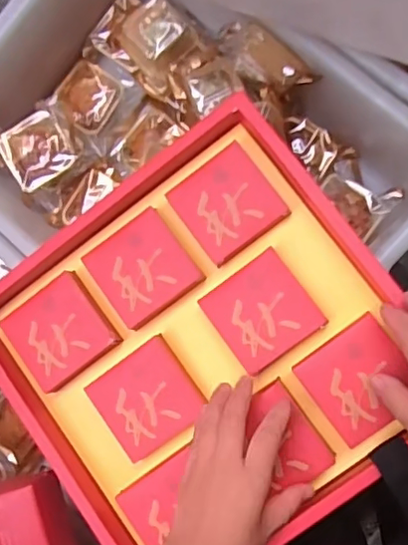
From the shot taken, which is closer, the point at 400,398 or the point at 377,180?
the point at 400,398

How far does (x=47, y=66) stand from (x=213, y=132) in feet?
0.98

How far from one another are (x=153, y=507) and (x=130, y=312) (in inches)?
7.09

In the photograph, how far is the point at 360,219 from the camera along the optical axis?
26.10 inches

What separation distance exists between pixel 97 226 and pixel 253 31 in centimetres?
26.2

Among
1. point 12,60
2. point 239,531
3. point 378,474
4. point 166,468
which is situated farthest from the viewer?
point 12,60

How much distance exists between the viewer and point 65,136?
0.70 meters

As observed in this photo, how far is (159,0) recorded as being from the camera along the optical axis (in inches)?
27.39

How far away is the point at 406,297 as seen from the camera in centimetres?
46.9

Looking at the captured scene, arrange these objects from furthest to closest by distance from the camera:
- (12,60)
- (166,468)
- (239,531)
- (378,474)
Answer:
(12,60) → (166,468) → (378,474) → (239,531)

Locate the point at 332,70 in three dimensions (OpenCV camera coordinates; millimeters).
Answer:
(130, -203, 586)

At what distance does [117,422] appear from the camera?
527 mm

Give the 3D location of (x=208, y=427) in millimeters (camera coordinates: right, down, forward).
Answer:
(4, 125, 457)

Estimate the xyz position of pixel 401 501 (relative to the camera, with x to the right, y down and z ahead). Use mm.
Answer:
(148, 172, 422)

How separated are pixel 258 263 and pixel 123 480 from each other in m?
0.25

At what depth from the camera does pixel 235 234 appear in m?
0.53

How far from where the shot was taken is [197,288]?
1.798 ft

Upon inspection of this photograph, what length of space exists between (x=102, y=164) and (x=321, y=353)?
37.7 cm

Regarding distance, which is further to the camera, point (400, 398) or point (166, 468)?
point (166, 468)

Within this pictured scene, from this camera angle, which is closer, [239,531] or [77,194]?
[239,531]

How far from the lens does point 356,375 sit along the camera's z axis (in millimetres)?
490

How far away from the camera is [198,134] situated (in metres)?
0.55

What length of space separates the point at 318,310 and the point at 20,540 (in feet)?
1.14
